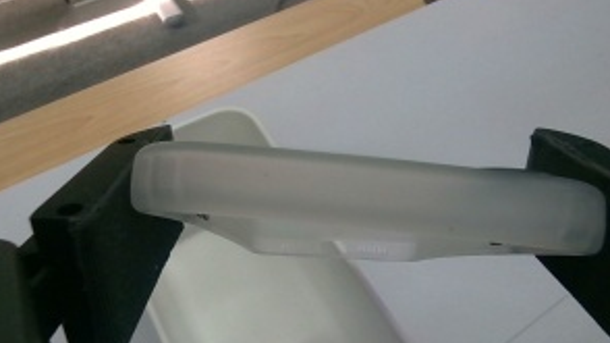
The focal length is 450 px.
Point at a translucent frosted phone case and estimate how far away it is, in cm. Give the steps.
Position in the image: (295, 202)
Edge pixels: (134, 190), (603, 226)
Span in pixels = sqrt((603 - 134)^2 + (226 - 190)^2) = 470 px
True span ≈ 8.8 cm
Depth = focal length * true span / span in pixels = 450 * 8.8 / 470 = 8.4 cm
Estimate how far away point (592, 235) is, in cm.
8.5
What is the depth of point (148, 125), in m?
0.415
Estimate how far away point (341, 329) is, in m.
0.290
